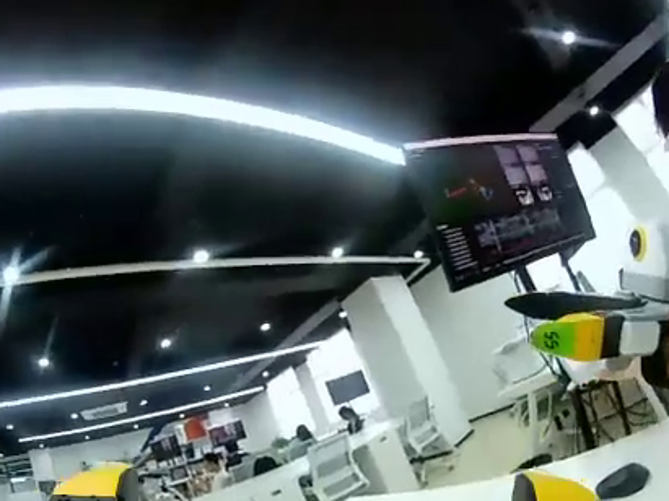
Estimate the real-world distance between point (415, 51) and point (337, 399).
Best guess: 3872 mm.
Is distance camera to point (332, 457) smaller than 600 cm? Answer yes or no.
Yes
